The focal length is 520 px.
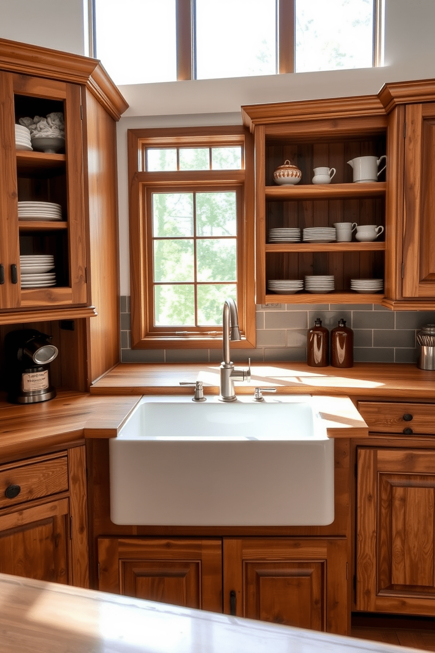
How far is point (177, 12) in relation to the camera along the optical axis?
2.78 m

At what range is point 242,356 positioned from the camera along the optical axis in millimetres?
2857

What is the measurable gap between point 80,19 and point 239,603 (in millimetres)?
2824

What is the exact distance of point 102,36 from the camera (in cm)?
281

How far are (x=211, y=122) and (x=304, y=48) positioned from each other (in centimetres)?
62

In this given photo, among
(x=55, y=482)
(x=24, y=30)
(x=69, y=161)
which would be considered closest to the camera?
(x=55, y=482)

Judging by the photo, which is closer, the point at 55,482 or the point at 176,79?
the point at 55,482

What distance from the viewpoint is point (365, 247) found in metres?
2.52

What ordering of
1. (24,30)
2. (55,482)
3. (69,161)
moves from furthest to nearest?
(24,30) → (69,161) → (55,482)

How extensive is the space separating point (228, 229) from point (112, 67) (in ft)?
3.54

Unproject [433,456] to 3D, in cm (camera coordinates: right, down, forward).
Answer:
(89, 53, 213)

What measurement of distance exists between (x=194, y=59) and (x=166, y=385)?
5.82 feet

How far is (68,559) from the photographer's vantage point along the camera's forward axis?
187cm

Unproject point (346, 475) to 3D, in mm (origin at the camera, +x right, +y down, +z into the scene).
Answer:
(467, 537, 1877)

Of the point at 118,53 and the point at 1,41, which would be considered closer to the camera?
the point at 1,41

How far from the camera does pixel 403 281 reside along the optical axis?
236 cm

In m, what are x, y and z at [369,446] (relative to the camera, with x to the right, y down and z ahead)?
(0.63, 0.50, 2.17)

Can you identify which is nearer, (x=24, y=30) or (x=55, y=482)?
(x=55, y=482)

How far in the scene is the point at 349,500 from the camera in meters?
1.87

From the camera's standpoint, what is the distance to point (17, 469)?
176 centimetres

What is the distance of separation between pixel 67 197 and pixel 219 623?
1.89 metres

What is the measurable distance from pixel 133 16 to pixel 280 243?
4.89 ft

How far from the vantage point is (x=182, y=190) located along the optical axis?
288cm
